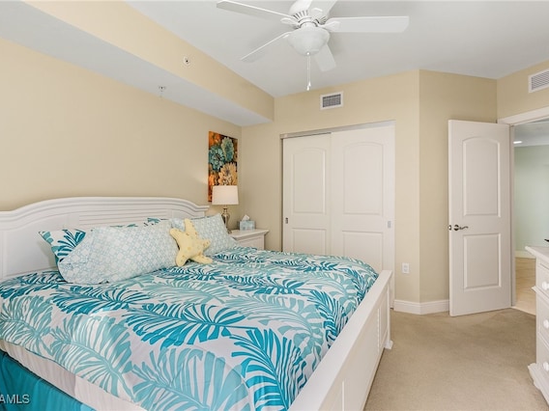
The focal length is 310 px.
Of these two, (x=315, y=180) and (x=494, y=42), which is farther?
(x=315, y=180)

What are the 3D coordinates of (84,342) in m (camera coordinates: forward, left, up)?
(1.28, 0.80, -0.58)

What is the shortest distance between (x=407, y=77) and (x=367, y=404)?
310 centimetres

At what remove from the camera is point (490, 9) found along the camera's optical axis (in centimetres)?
225

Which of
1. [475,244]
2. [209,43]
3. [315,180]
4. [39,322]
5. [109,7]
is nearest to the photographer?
[39,322]

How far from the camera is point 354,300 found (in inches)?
68.2

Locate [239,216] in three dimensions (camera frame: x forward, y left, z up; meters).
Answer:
(4.34, 0.50, -0.16)

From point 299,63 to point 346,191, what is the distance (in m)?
1.54

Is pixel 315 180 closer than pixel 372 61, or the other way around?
pixel 372 61

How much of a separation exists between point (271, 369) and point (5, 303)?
1.58 meters

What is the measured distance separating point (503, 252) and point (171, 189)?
12.0 ft

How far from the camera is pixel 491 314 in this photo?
323 cm

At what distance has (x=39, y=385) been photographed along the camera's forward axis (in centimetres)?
152

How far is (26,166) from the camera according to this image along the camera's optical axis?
2102 mm

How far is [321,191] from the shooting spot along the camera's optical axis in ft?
12.7

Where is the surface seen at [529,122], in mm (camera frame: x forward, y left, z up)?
(3203, -2647, 869)

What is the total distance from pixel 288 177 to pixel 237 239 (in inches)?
45.1

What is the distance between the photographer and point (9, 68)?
2.02 meters

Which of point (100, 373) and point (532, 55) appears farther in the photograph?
point (532, 55)

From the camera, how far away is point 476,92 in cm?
344

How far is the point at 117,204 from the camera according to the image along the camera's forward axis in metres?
2.57

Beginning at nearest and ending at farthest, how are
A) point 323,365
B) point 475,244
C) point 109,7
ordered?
point 323,365, point 109,7, point 475,244

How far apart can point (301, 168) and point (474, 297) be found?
2.42m
